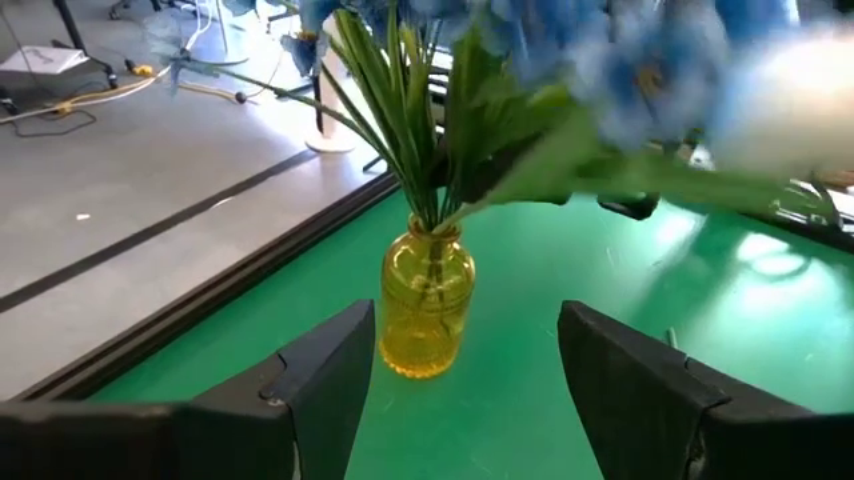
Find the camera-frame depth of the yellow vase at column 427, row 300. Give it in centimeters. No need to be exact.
28 cm or so.
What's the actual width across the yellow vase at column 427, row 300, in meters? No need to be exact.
That'd be about 0.06 m.
